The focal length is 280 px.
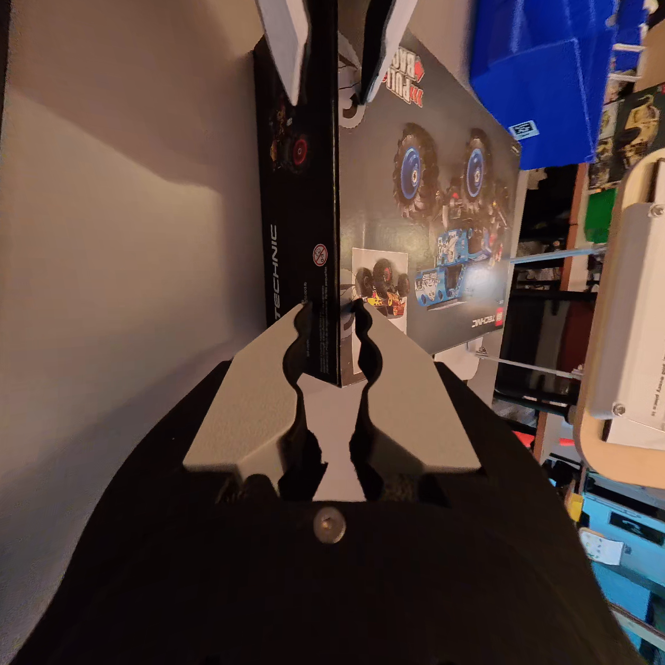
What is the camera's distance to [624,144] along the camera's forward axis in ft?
4.377

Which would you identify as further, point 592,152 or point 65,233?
point 592,152

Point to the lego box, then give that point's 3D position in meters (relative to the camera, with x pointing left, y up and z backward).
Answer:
(414, 215), at (-0.050, 0.071, -0.171)

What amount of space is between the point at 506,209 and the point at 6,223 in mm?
351

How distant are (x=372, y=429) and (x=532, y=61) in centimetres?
44.5

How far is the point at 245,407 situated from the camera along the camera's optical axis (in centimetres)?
7.7

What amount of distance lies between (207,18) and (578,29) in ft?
2.097

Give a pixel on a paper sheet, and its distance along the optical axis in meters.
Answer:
(629, 324), 0.266 meters

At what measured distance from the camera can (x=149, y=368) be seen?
0.149 m

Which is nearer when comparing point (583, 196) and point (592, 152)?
point (592, 152)

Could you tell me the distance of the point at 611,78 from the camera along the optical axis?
1.357m

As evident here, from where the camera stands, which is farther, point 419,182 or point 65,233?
point 419,182

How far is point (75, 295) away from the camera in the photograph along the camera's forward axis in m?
0.125

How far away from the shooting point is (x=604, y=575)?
471.8 cm

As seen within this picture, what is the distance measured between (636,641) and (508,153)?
25.741 feet

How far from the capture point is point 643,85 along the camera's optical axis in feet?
4.369

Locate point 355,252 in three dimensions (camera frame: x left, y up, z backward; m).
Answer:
(-0.012, 0.041, -0.141)

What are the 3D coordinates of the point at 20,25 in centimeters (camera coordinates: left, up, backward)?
(11.8, 11.6, -10.5)

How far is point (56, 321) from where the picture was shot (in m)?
0.122
